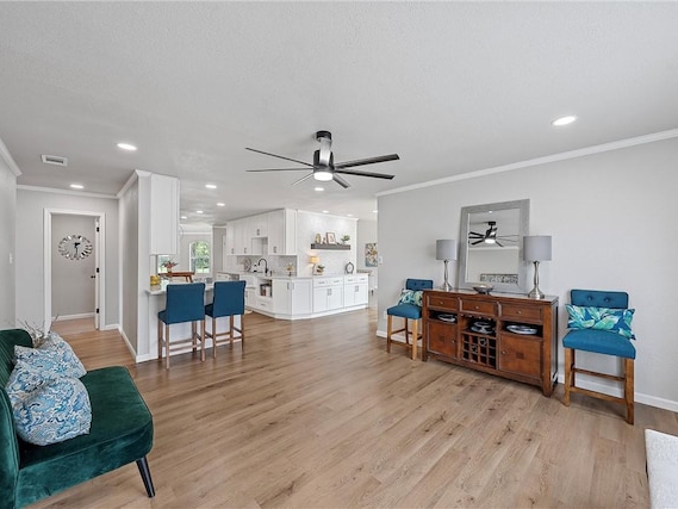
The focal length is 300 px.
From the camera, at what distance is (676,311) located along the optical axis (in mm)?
2542

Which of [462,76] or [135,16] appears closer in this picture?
[135,16]

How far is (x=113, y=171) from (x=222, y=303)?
7.12 feet

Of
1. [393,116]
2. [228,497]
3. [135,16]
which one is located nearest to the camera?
[135,16]

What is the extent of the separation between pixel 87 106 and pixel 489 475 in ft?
12.2

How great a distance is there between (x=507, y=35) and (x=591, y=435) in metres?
2.79

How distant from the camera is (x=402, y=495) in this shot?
1.71m

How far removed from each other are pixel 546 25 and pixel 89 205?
6.74 metres

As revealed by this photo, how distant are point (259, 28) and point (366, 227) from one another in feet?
26.5

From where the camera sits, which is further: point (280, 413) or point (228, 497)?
point (280, 413)

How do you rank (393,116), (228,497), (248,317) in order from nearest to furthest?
(228,497) → (393,116) → (248,317)

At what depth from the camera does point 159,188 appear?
4146 mm

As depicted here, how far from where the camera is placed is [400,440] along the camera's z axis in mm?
2217

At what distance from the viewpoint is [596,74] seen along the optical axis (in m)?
1.77

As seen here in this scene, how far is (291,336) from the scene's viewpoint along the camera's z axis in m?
5.09

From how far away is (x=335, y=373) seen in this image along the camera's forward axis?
11.4 ft

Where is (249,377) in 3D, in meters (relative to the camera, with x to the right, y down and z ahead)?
(-0.99, 1.37, 3.41)

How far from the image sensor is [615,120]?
2.37 m

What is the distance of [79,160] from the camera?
11.7 feet

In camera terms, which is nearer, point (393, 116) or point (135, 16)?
point (135, 16)

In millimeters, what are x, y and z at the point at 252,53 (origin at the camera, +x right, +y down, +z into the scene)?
(-463, -1079, 1640)

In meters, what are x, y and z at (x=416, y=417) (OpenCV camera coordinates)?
(0.65, 1.37, 2.52)

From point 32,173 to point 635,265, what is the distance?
7.09 m
